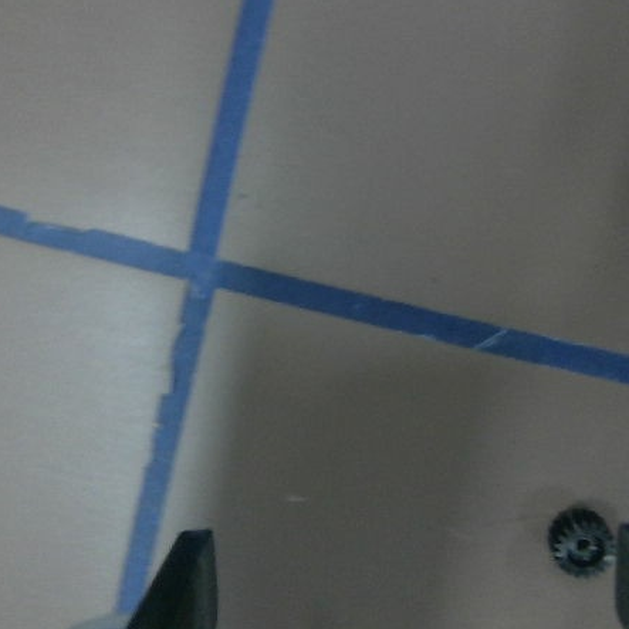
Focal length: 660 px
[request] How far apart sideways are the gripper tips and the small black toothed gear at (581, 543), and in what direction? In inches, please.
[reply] 2.6 inches to the right, more or less.
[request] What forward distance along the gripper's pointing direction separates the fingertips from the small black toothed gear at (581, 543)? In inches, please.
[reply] The small black toothed gear at (581, 543): 2.9 inches.
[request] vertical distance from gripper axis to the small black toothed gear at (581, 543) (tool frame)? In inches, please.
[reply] 1.5 inches down in the tool frame.
